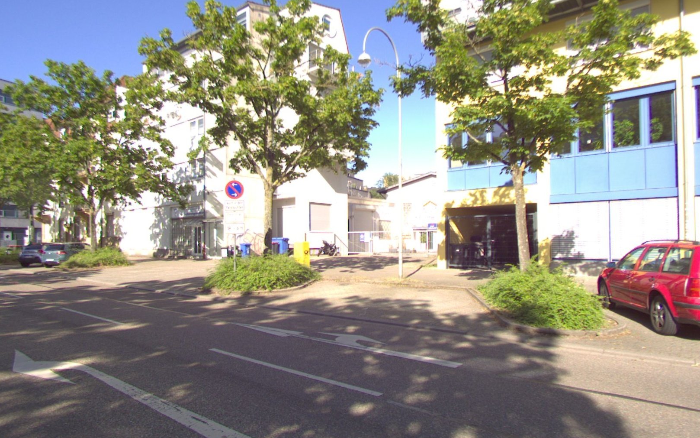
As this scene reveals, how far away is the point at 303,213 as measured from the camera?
100 feet

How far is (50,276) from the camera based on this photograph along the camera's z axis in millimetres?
20344

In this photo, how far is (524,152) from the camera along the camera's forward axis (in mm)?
10422

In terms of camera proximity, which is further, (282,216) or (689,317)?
(282,216)

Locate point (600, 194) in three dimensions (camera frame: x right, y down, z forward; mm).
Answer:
(8386, -799, 14891)

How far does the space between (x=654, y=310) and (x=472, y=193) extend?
10396mm

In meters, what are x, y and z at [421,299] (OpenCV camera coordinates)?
(1.81, 2.00, 11.14)

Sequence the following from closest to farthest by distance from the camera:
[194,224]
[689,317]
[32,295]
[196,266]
1. [689,317]
2. [32,295]
3. [196,266]
4. [194,224]

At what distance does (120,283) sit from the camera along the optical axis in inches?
648

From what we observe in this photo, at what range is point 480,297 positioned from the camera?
10.5 meters

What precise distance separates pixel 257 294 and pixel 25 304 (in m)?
5.73

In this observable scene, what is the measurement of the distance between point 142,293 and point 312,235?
18.1 m

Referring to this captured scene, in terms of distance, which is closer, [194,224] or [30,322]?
[30,322]

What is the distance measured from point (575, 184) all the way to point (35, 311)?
16.4 metres

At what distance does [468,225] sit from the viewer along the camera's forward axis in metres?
19.9

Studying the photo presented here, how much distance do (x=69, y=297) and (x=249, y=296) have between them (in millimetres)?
5178

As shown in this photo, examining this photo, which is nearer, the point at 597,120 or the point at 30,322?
the point at 30,322

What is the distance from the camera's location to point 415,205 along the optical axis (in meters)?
43.3

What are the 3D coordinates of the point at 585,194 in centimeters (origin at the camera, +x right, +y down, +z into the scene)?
(805, -79, 1515)

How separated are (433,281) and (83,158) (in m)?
20.2

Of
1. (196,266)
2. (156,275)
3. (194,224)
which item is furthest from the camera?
(194,224)

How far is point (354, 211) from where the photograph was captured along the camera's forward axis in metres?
38.1

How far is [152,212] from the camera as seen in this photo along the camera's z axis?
1318 inches
